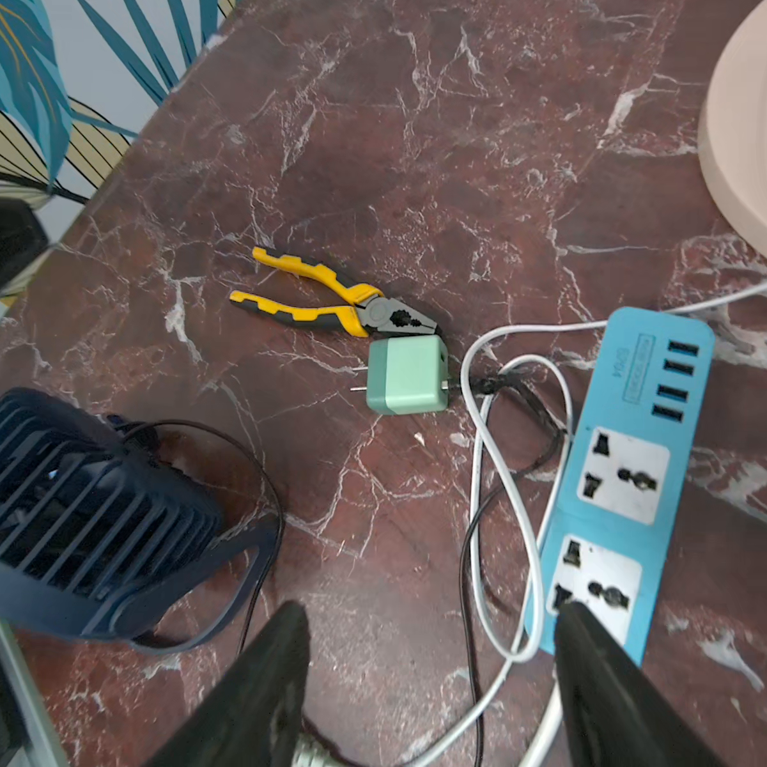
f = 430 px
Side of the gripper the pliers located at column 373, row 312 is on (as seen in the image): left
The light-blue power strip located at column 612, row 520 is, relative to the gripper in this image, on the right.
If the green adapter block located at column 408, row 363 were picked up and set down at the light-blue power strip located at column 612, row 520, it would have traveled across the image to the right.
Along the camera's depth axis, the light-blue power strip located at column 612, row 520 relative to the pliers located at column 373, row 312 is closer.
